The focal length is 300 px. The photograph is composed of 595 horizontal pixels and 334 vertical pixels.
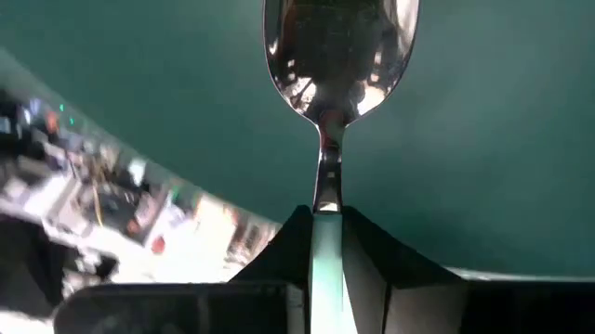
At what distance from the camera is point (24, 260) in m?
0.199

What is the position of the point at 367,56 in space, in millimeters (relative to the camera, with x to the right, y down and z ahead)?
(21, -35, 93)

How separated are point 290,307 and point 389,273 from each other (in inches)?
1.24

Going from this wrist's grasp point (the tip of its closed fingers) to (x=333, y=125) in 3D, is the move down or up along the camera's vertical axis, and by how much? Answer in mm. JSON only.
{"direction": "up", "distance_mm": 34}

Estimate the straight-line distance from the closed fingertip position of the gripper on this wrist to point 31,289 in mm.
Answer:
210

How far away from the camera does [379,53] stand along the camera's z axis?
3.64 inches

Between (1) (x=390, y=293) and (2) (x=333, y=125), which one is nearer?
(1) (x=390, y=293)

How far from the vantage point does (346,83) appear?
0.097 meters

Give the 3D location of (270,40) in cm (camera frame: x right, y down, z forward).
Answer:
(-0.9, -4.1, 9.4)

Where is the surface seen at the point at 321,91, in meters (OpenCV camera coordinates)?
(0.007, -0.026, 0.099)

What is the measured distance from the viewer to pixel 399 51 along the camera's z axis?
0.303 ft

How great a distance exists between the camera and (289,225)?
3.45 inches

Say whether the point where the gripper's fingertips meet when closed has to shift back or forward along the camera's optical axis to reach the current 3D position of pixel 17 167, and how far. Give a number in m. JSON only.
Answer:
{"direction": "forward", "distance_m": 0.232}

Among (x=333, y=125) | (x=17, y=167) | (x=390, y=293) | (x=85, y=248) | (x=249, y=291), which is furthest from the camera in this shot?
(x=17, y=167)

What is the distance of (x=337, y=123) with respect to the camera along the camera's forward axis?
0.340 ft

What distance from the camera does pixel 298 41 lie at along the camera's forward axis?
3.67 inches

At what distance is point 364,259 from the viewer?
0.236 feet

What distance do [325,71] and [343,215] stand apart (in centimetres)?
4.6

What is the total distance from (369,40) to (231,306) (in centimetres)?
8.4

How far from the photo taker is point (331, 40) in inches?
3.61

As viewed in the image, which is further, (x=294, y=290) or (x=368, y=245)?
(x=368, y=245)

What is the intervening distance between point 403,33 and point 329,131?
0.038 metres

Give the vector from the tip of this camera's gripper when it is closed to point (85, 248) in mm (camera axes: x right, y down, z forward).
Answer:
(-198, 50, 152)

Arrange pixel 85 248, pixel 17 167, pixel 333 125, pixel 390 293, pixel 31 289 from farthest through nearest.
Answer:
1. pixel 17 167
2. pixel 85 248
3. pixel 31 289
4. pixel 333 125
5. pixel 390 293

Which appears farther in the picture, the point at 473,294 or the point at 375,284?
the point at 375,284

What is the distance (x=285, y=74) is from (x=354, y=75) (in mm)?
22

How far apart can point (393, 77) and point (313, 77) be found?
0.026 m
